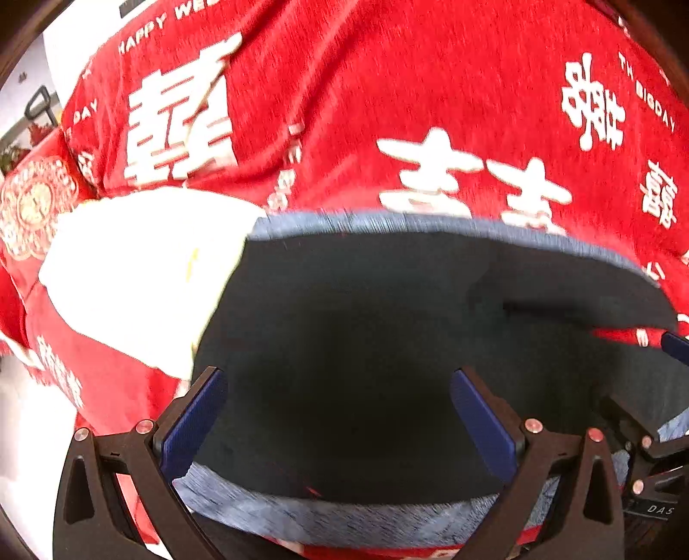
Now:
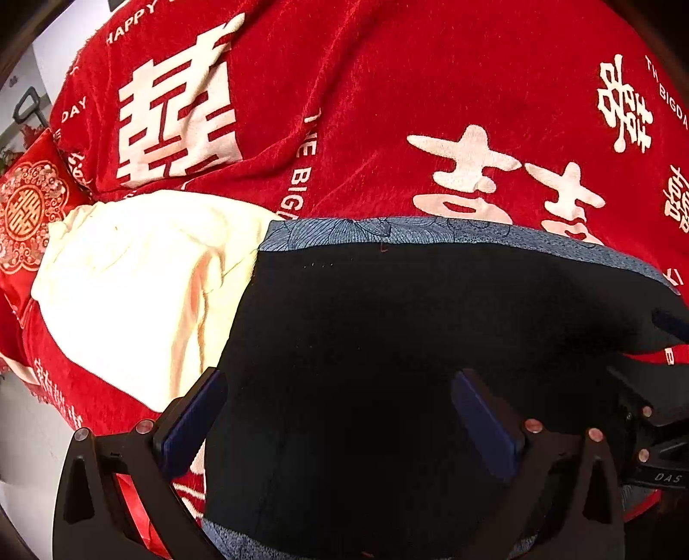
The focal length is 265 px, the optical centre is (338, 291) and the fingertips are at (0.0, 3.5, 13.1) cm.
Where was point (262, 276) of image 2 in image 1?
[248, 263]
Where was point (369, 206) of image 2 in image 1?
[342, 203]
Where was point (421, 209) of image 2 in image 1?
[387, 205]
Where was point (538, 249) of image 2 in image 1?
[490, 237]
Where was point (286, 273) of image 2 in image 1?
[269, 260]
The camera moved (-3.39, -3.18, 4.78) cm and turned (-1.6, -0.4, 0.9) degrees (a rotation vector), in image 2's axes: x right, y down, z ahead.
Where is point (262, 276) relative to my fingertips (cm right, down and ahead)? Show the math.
In image 1: (248, 263)
Lens distortion: too large to triangulate
Depth ≈ 25.3 cm
Right of the camera ≈ -7.5 cm
Down from the camera ≈ -1.5 cm
Offset = (right, down, depth) − fingertips = (-7.5, -1.5, 25.3) − (0.0, 3.5, 13.1) = (-7.5, -5.0, 12.2) cm
Between the fingers? no
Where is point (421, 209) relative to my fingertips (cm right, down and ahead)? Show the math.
In image 1: (387, 205)
Lens distortion: too large to triangulate
Depth ≈ 30.6 cm
Right of the camera ≈ 10.3 cm
Down from the camera ≈ -10.3 cm
Offset = (right, down, depth) − fingertips = (10.3, -10.3, 30.6) − (0.0, 3.5, 13.1) = (10.3, -13.8, 17.5) cm
Between the fingers? no
